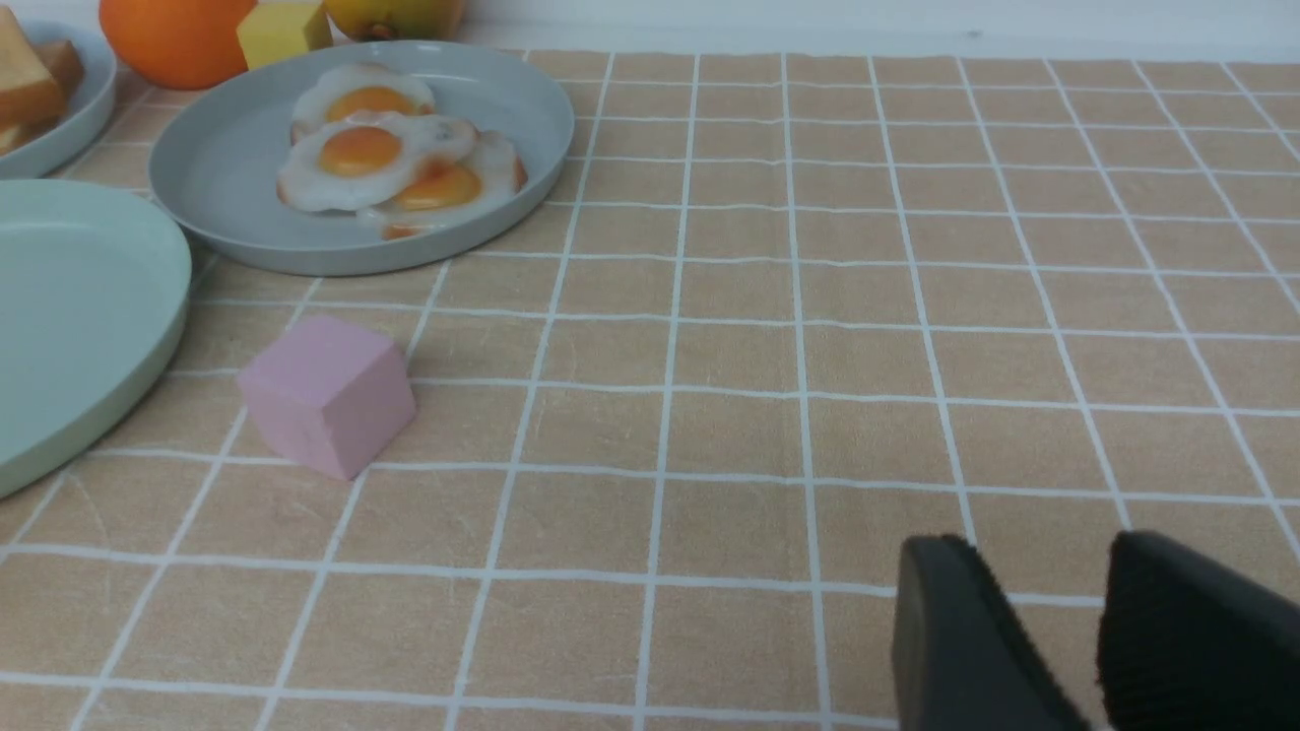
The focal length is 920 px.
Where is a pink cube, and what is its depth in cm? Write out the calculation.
Position in the image: (322, 384)
Edge pixels: (273, 449), (385, 337)
Size in the image = sqrt((385 - 273)^2 + (449 - 337)^2) = 158 px
Real size: about 5.2 cm
Distance = focal length * real size / size in the image = 920 * 5.2 / 158 = 30.3 cm
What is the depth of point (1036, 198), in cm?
41.2
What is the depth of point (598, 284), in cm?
36.8
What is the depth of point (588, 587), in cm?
26.5
